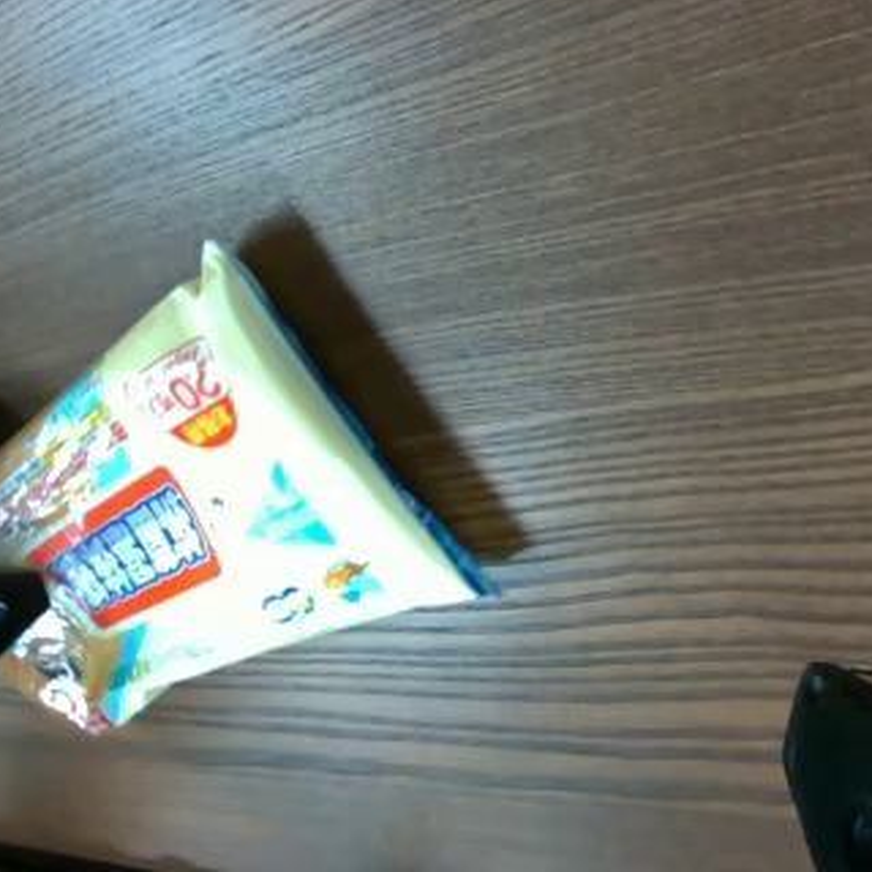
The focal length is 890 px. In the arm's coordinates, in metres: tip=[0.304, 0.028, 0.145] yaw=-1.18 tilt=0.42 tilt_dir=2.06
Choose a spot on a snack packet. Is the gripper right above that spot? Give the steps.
Snack packet: at (211, 516)
Going straight down, the gripper lands at: (619, 262)
Offset right in the picture ≈ -0.117 m
Offset up in the picture ≈ -0.101 m
Picture right, in the arm's axes = (cos(yaw), sin(yaw)) = (cos(-1.18), sin(-1.18)) = (0.381, -0.925)
Picture up, in the arm's axes = (-sin(yaw), cos(yaw)) = (0.925, 0.381)
Move = offset right · picture right + offset up · picture up = -0.117 · (0.381, -0.925) + (-0.101) · (0.925, 0.381) = (-0.138, 0.070) m
New position = tip + move = (0.304, 0.028) + (-0.138, 0.070) = (0.166, 0.098) m
Distance to move = √((-0.138)² + 0.070²) = 0.155 m
Lined up (within 0.02 m)? 0.155 ≥ 0.02, so no
